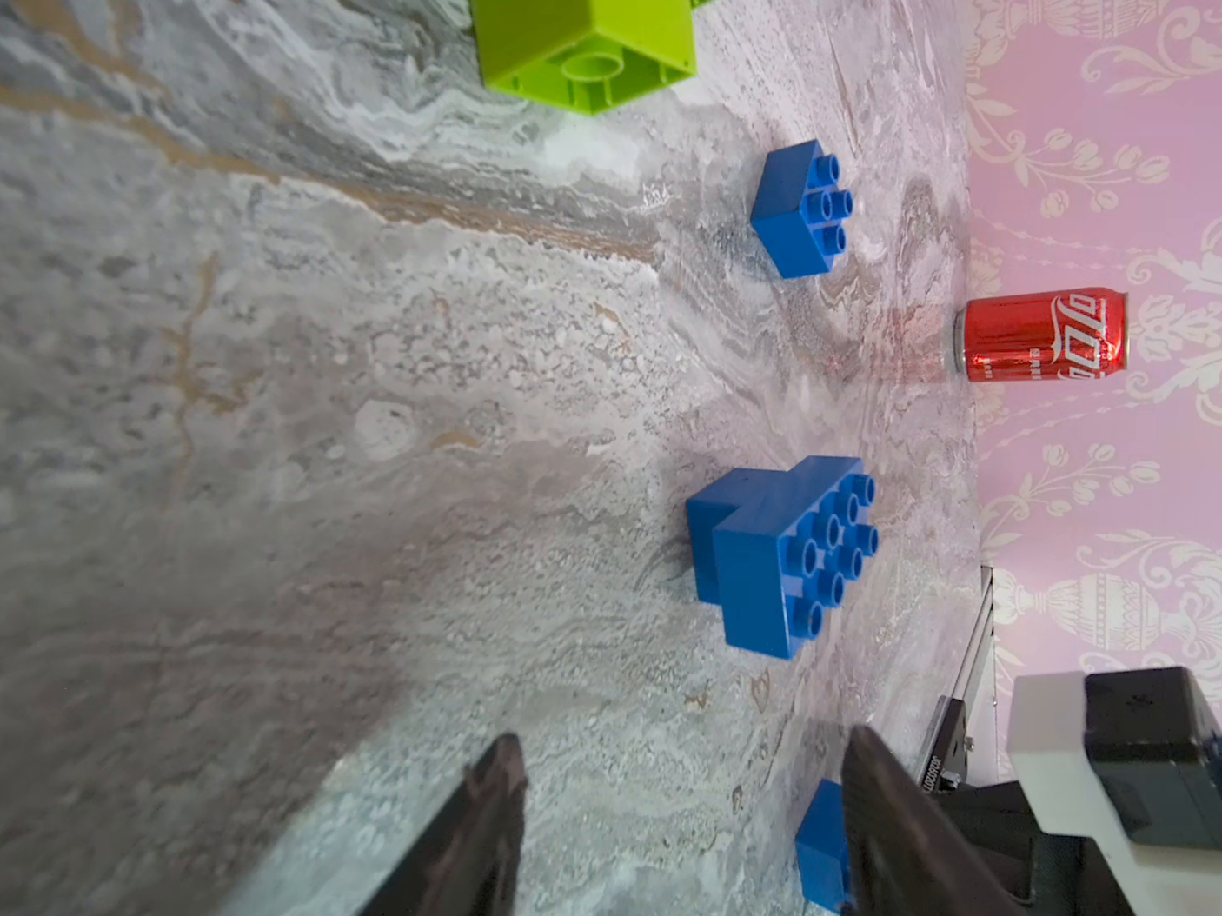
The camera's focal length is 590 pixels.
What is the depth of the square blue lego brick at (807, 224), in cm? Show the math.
Actual size ~ 4.5 cm
Edge pixels: (776, 150), (828, 271)
Apparent size = sqrt((828 - 776)**2 + (271 - 150)**2) = 132 px
Depth = focal length * actual size / apparent size = 590 * 4.5 / 132 = 20.1 cm
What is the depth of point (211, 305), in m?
0.082
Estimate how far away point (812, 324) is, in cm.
25.2
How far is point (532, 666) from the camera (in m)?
0.129
